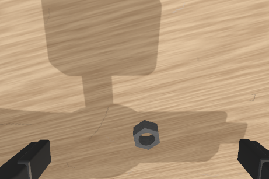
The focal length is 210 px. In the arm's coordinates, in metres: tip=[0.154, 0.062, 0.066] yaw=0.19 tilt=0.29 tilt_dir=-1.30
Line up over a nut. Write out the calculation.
Nut: at (146, 140)
Where the gripper would land: (144, 117)
Error right in the image ≈ 0.001 m
Error up in the image ≈ -0.015 m
Image right, in the arm's axes = (cos(yaw), sin(yaw)) = (cos(0.19), sin(0.19)) = (0.982, 0.189)
Image up, in the arm's axes = (-sin(yaw), cos(yaw)) = (-0.189, 0.982)
Move = error right · image right + error up · image up = 0.001 · (0.982, 0.189) + (-0.015) · (-0.189, 0.982) = (0.004, -0.015) m
Goal = tip + move = (0.154, 0.062) + (0.004, -0.015) = (0.158, 0.047) m
Length of the move = √(0.004² + (-0.015)²) = 0.016 m
Lined up already (within 0.02 m)? 0.016 < 0.02, so yes
